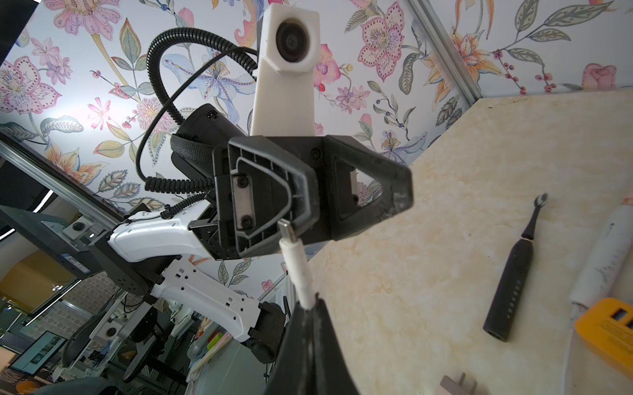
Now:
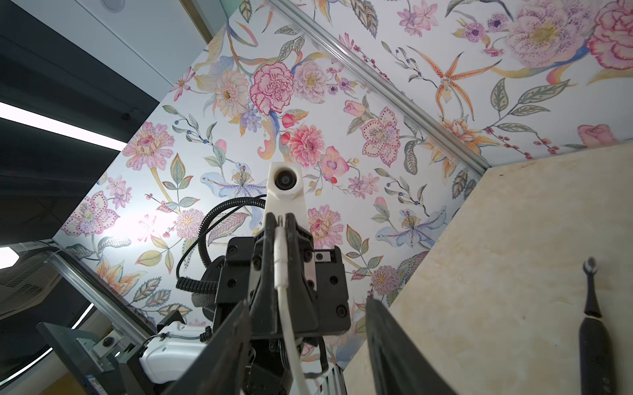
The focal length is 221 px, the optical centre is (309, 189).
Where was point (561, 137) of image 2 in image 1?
[564, 74]
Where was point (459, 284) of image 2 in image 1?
[423, 204]
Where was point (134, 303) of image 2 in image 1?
[100, 193]
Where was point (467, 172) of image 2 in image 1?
[457, 99]
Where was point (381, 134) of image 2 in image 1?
[383, 39]
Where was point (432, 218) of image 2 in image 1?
[411, 143]
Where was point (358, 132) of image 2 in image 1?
[358, 31]
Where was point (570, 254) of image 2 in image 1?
[526, 189]
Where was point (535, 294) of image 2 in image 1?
[485, 218]
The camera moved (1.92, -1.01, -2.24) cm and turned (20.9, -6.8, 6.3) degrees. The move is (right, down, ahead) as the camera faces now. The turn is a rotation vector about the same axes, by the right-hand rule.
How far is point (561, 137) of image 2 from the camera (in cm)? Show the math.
Same point in image 1: (564, 74)
Lens distortion: small, but non-square pixels can throw off triangulation
Estimated depth: about 46.4 cm
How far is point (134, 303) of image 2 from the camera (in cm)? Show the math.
Same point in image 1: (100, 193)
Lens distortion: small, but non-square pixels can throw off triangulation
Estimated depth: about 69.6 cm
